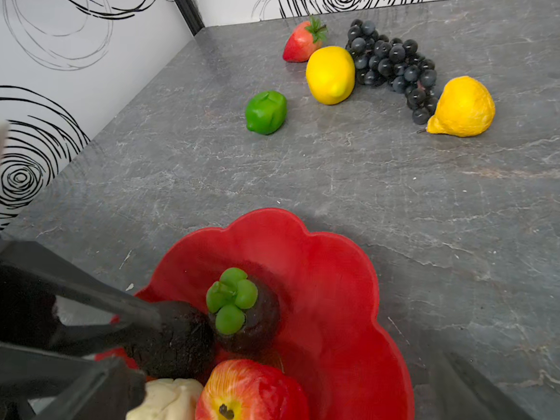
To stop the mangosteen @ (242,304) from being pushed sideways into the yellow lemon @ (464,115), which side of the mangosteen should a stopper go on, right or left, as the camera sees it? -> right
Of right or left, which half of the picture contains the yellow lemon? -> right
